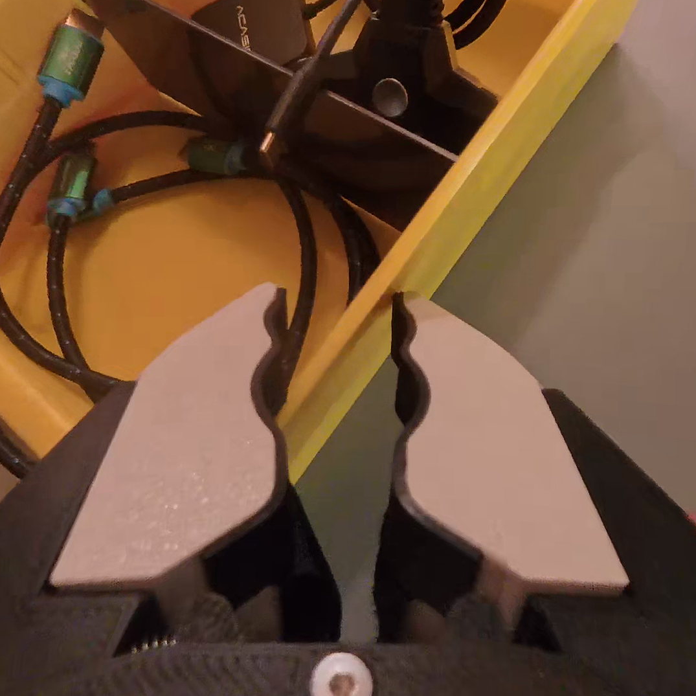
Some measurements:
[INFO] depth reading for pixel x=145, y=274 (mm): 237
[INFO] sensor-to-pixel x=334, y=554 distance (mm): 198
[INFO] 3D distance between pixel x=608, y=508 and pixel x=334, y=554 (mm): 142
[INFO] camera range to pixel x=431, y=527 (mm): 71
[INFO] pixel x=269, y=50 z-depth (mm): 211
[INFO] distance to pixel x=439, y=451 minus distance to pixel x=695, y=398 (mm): -107
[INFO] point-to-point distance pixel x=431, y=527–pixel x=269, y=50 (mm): 208
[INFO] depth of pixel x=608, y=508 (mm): 74
